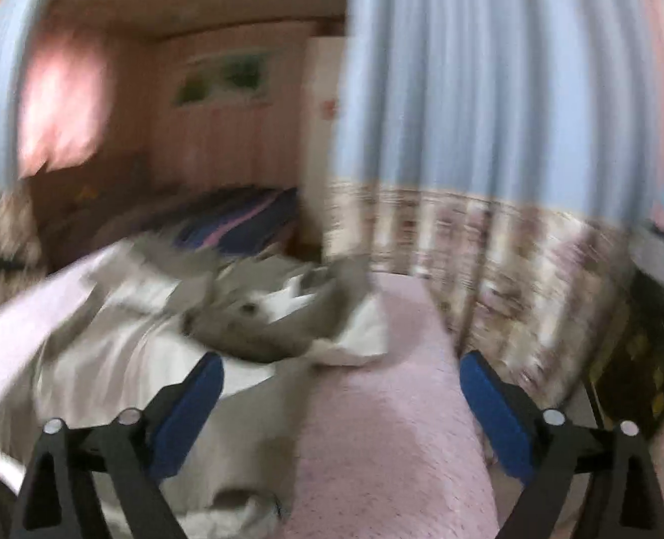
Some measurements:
Q1. Compute the depth of the bare pink sheet @ (x=390, y=437) in camera coordinates. Report lengths in centimeters. Return JSON.
A1. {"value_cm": 33.1}

Q2. please estimate depth for point (x=251, y=240)
Report lengths in centimeters. Return JSON.
A2. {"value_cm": 168.6}

Q3. Distance from the bare pink sheet @ (x=390, y=437) to point (x=313, y=418) in centimeters? Return JSON.
A3. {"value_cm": 9.9}

